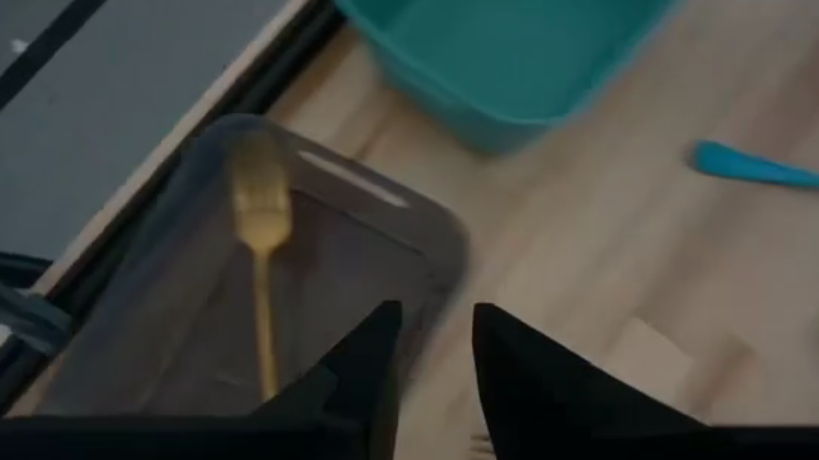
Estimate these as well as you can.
Operator: Reading the scene right to left like a line of text, which comes first, the teal-handled fork at (718, 159) or the gold fork at (258, 187)?
Robot: The teal-handled fork
Operator: Shifting the gold fork at (258, 187) which way, right or left in the camera view, would widen the horizontal gap between it and the teal-handled fork at (718, 159)?
Robot: Left
